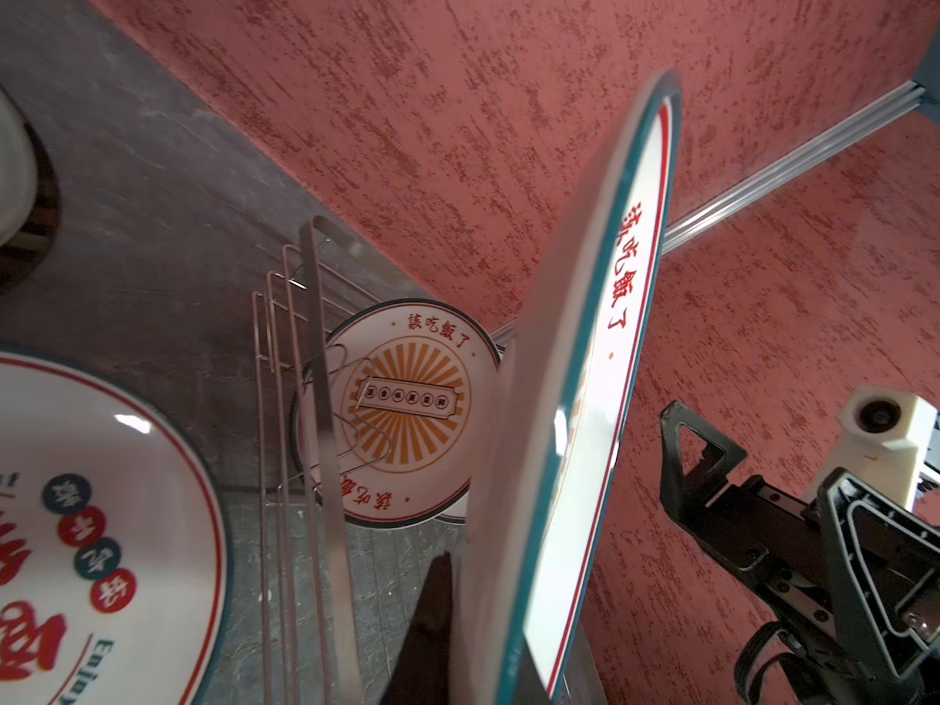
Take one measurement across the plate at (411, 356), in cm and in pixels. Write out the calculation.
True size ≈ 17.4 cm
Edge pixels: (408, 299), (426, 519)
Size in the image = √((426 - 408)² + (519 - 299)²) = 221 px
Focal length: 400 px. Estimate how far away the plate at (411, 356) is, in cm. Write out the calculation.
Depth = focal length × true size / size in the image = 400 × 17.4 / 221 = 31.5 cm
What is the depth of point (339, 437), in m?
0.32
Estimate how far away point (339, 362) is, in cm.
35.0
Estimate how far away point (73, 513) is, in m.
0.19
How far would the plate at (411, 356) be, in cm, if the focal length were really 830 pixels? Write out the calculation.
Depth = focal length × true size / size in the image = 830 × 17.4 / 221 = 65.3 cm
